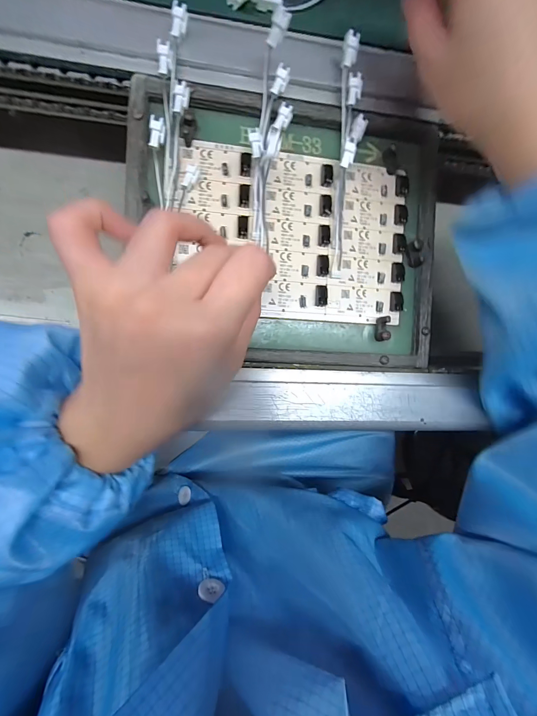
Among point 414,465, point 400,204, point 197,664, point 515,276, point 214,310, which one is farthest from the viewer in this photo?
point 414,465

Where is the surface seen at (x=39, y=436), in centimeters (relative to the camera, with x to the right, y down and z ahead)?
(-10.8, 3.7, 13.9)

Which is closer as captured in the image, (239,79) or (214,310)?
(214,310)

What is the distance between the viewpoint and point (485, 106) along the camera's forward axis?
163mm

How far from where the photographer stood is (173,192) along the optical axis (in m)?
0.22

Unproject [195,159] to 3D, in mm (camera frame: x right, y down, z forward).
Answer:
(-56, -151, 225)

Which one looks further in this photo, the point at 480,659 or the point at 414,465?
the point at 414,465

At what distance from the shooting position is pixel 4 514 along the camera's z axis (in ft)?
0.40

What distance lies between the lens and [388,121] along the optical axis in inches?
9.62

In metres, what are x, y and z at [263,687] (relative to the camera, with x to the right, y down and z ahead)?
(-0.003, 0.175, 0.157)

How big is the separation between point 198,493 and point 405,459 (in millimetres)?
503

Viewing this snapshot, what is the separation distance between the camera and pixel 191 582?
22.1cm

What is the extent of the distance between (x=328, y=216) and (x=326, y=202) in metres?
0.01

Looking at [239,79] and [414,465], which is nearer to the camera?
[239,79]

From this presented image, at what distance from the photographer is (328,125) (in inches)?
9.28

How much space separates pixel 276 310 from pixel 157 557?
0.21 meters

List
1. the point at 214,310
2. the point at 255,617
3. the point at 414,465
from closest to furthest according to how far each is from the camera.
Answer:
the point at 214,310 → the point at 255,617 → the point at 414,465

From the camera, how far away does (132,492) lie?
6.64 inches

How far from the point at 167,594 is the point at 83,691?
5.6cm

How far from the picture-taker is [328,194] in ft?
0.78

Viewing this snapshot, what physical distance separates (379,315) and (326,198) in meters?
0.10

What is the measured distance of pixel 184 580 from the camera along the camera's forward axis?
0.22 metres

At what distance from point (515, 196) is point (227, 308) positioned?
0.19 meters
